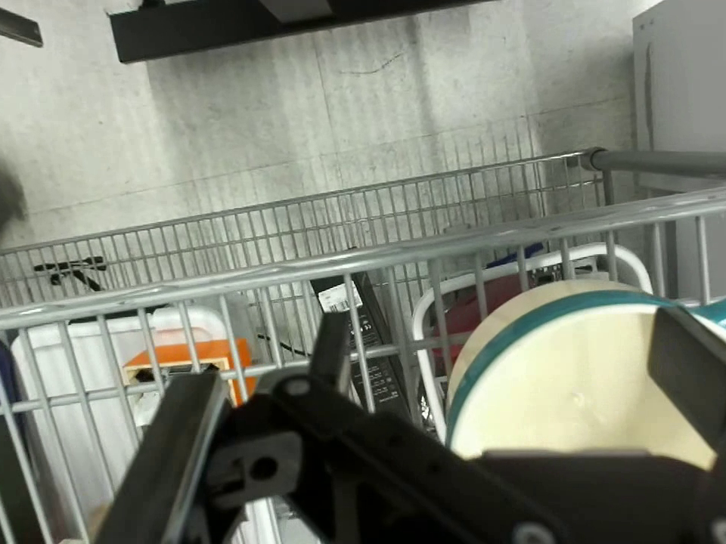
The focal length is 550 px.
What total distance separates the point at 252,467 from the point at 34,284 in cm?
109.9

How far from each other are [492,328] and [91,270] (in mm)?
963

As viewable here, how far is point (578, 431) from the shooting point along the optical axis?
224 mm

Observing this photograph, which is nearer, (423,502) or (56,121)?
(423,502)

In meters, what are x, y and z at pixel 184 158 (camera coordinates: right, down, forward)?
(-0.307, -0.197, 0.985)

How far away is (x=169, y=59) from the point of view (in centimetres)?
95.5

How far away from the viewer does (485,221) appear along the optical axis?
0.898 m

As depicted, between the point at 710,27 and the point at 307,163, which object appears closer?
the point at 710,27

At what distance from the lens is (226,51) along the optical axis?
3.089 feet

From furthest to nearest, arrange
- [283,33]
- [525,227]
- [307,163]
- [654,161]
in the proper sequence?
[307,163] → [283,33] → [654,161] → [525,227]

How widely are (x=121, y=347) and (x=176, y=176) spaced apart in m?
0.376

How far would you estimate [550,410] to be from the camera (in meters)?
0.223

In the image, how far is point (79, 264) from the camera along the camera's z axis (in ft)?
3.372

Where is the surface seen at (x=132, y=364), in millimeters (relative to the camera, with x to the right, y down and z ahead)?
(-275, 111, 688)

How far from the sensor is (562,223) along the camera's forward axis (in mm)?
249

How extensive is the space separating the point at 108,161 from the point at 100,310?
2.685 ft

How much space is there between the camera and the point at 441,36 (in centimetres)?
90.1
